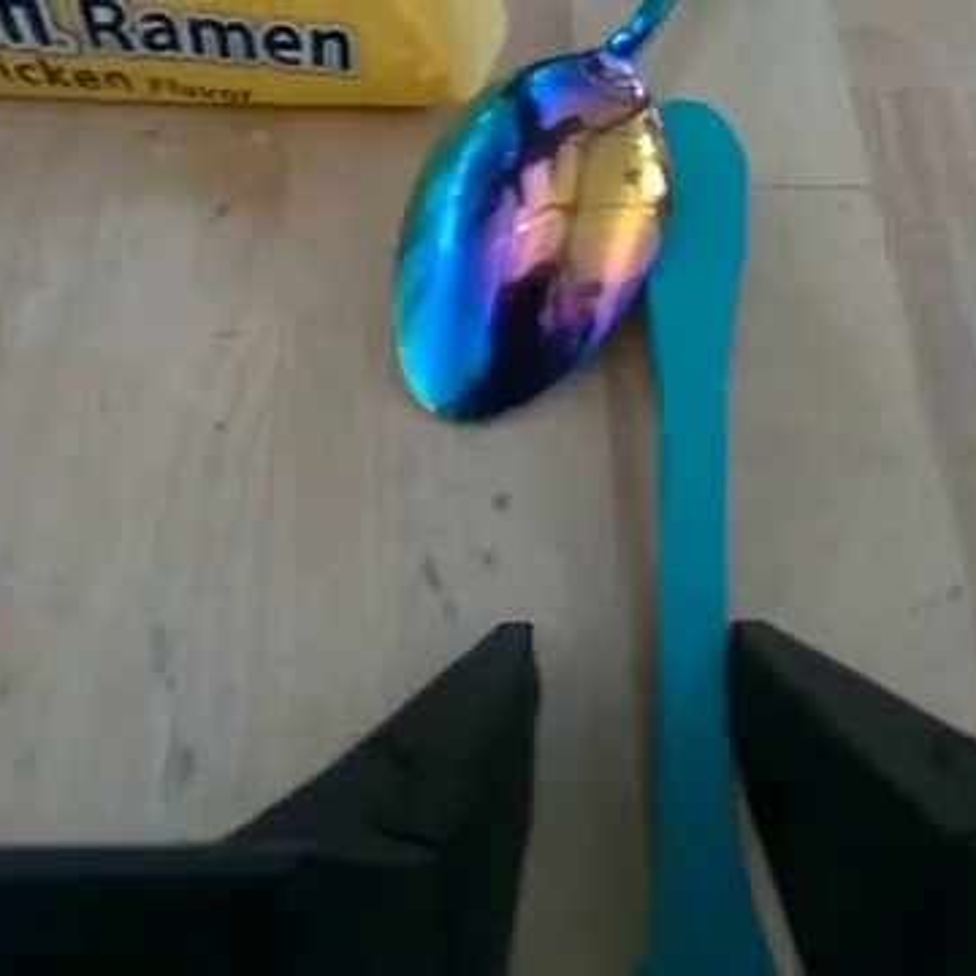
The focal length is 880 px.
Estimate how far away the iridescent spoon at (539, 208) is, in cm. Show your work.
Real span ~ 3.5 cm
Endpoints: (411, 198), (665, 218)
Span in pixels = sqrt((665 - 411)**2 + (218 - 198)**2) = 255 px
Depth = focal length * real span / span in pixels = 880 * 3.5 / 255 = 12.1 cm
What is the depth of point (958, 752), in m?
0.070
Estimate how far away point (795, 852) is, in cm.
8.5
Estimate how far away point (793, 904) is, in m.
0.086
